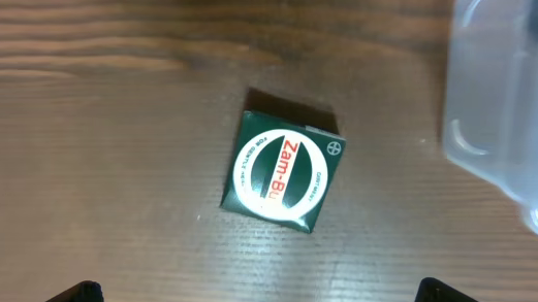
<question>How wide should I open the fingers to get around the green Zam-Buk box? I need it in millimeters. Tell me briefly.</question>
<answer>The real-world width of the green Zam-Buk box is close to 59 mm.</answer>
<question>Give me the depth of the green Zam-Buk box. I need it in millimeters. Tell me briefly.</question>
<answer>In this image, the depth of the green Zam-Buk box is roughly 195 mm.</answer>
